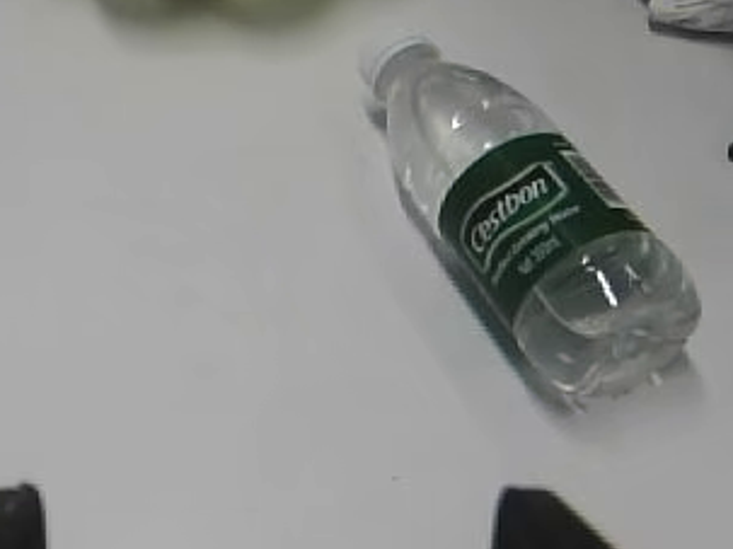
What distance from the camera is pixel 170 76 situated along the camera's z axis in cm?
53.8

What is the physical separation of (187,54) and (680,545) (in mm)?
305

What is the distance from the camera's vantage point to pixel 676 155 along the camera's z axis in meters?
0.511

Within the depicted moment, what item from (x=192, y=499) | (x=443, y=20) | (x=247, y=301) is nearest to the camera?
(x=192, y=499)

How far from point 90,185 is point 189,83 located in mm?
75

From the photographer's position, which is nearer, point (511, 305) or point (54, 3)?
point (511, 305)

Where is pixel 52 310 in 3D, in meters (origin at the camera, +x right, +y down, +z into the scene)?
(-0.120, 0.014, 0.447)

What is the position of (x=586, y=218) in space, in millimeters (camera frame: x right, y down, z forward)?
(73, -19, 411)

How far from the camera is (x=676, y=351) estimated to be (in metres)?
0.426

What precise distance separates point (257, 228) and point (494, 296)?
105 mm

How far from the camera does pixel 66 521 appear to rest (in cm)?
38.9

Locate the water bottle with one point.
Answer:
(533, 223)

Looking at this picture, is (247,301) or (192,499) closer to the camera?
(192,499)

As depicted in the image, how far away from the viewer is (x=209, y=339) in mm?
440

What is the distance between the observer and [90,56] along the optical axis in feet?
1.792

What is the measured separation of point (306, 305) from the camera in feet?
1.485

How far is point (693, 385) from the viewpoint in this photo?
0.435 m

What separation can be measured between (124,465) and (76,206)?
0.128m
